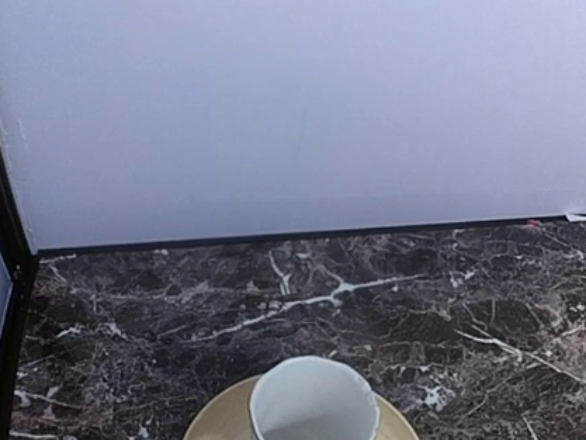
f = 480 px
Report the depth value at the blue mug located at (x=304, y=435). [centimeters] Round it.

35

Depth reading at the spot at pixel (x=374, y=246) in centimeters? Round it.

60

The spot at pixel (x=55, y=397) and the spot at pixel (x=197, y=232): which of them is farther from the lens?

spot at pixel (x=197, y=232)

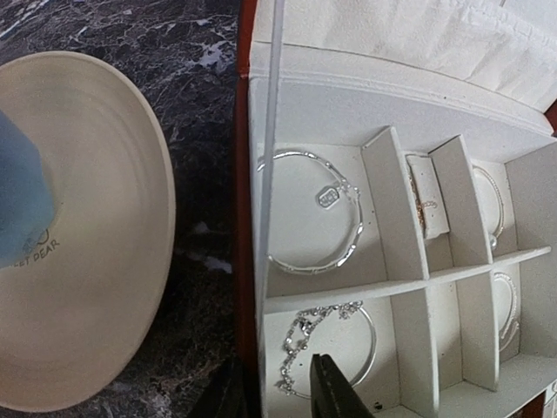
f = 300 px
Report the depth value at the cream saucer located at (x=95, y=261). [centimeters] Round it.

13

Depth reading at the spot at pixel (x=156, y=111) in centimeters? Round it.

16

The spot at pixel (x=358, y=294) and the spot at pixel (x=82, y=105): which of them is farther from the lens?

spot at pixel (x=82, y=105)

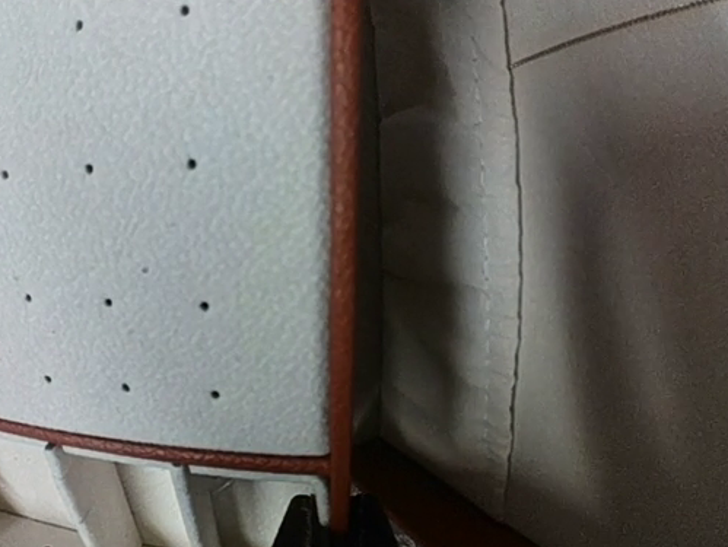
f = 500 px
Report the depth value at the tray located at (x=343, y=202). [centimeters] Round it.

6

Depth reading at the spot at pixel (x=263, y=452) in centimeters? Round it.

7

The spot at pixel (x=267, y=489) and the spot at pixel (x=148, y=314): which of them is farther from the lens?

spot at pixel (x=267, y=489)

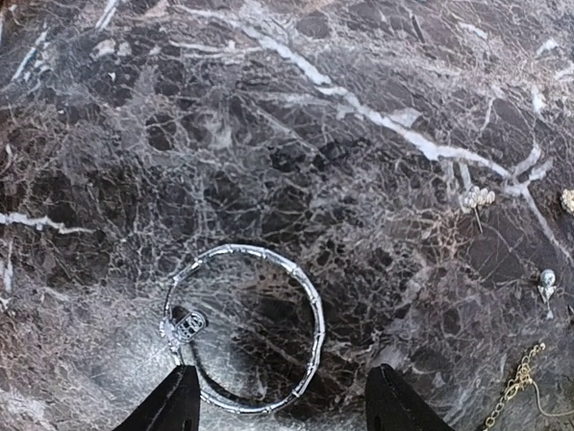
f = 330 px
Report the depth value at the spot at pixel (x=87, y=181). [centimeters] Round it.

13

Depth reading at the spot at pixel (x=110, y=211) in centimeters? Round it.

13

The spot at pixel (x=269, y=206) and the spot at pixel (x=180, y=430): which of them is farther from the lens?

spot at pixel (x=269, y=206)

